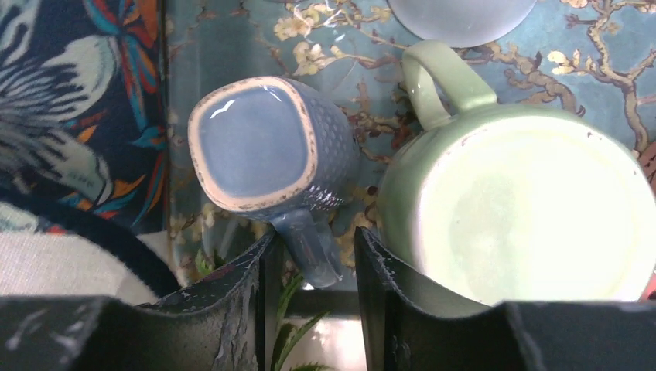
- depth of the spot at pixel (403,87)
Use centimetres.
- Roughly 19.1 cm from the viewpoint.
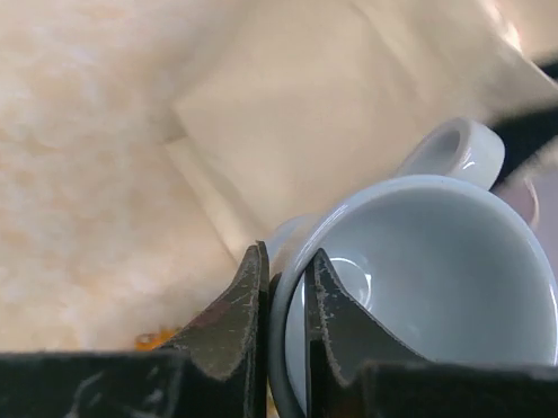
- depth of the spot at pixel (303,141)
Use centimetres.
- Roughly 30.4 cm from the viewpoint.
